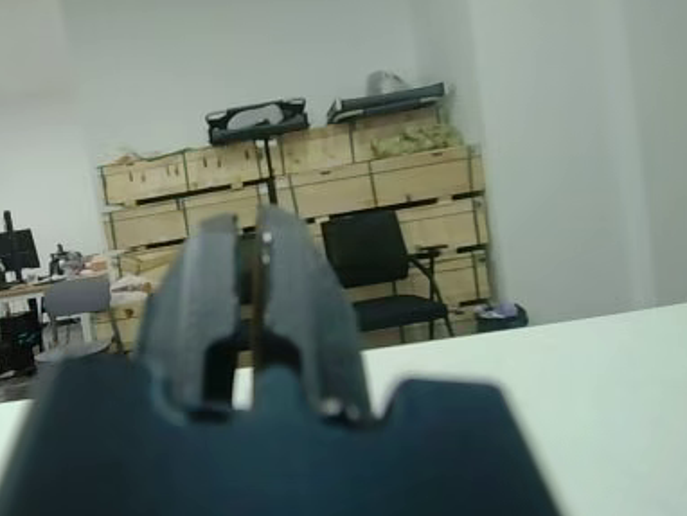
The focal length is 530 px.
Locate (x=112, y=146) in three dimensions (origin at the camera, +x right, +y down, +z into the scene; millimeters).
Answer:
(-1606, -789, 3520)

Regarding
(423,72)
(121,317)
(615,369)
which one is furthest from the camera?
(423,72)

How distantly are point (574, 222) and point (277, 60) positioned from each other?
6.795 feet

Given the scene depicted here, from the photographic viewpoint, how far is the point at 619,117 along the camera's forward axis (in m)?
3.152

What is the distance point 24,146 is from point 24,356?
2.106m

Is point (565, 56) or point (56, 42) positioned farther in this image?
point (56, 42)

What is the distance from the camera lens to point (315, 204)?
355.3cm

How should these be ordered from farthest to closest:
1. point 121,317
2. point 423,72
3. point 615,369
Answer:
1. point 423,72
2. point 121,317
3. point 615,369

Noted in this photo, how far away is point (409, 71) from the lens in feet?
12.074

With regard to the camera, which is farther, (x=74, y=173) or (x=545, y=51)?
(x=74, y=173)

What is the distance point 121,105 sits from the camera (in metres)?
3.510

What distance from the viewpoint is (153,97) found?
352.5 cm

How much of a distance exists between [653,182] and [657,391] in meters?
3.056

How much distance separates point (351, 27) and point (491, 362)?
134.78 inches

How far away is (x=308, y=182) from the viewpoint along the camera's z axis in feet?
11.579

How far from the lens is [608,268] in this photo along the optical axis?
321.3 cm

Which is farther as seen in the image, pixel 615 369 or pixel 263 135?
pixel 263 135

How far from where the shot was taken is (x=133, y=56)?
3.499 meters

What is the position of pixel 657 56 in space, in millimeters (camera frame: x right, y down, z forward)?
(1616, -1053, 3133)

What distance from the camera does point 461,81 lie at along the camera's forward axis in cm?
326.6

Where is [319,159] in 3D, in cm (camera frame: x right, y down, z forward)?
(-16.2, -65.0, 353.3)

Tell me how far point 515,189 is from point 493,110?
17.68 inches

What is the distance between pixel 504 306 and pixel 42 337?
310.8 cm
